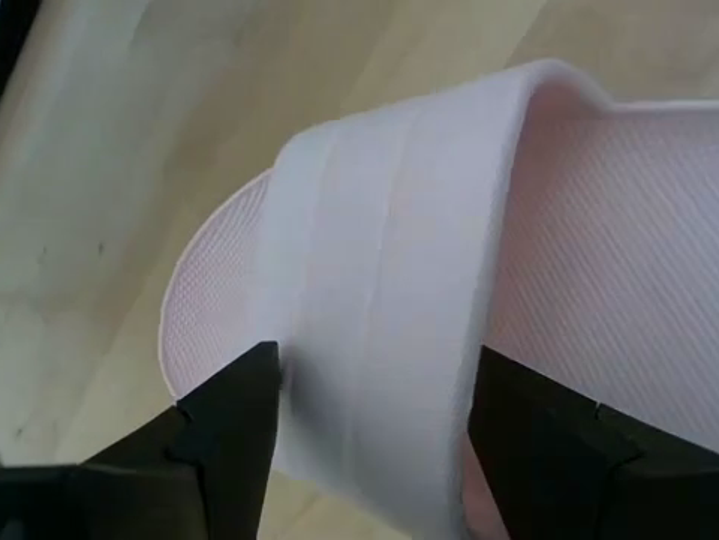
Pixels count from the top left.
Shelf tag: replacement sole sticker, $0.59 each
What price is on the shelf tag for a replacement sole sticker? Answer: $0.59 each
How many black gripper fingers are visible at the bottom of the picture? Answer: There are two black gripper fingers.
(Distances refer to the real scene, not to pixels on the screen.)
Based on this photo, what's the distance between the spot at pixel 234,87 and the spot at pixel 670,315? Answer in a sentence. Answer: The vector from the spot at pixel 234,87 to the spot at pixel 670,315 has a length of 174 mm.
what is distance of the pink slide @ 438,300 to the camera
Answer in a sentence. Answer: In camera coordinates, the pink slide @ 438,300 has a depth of 90 mm.
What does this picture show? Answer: A pale pink slide sandal with a wide strap lies on a light wooden surface, with a black gripper positioned around it.
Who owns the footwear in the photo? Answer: Can't tell from the photo
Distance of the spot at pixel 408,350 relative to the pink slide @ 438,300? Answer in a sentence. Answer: The distance separating the pink slide @ 438,300 and the spot at pixel 408,350 is roughly 11 mm.
